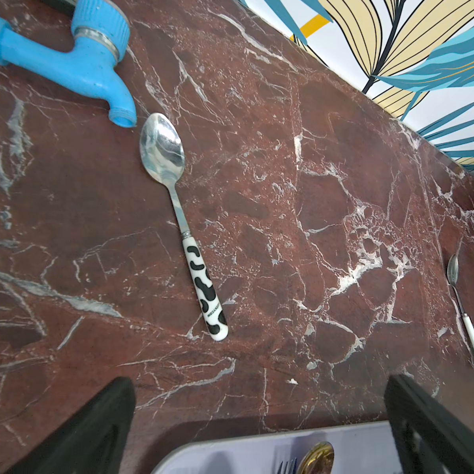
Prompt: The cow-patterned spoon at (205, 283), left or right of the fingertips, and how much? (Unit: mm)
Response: Left by 43mm

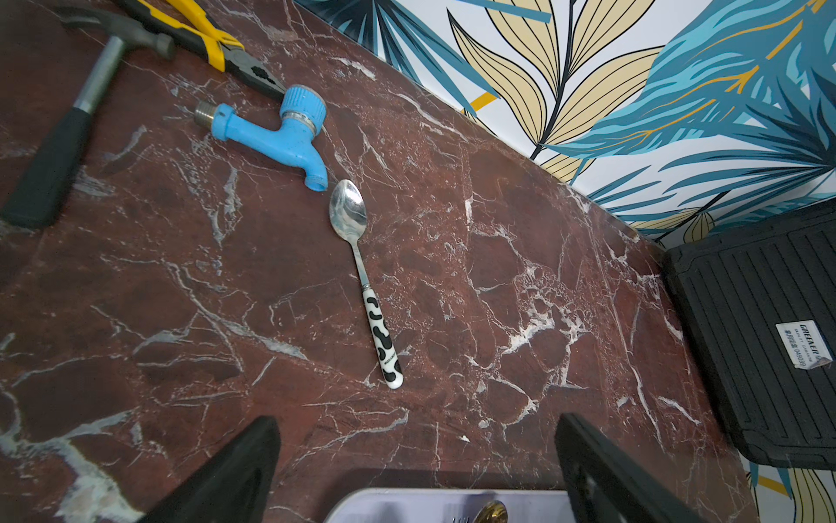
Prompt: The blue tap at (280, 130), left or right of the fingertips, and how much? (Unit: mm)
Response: Left by 121mm

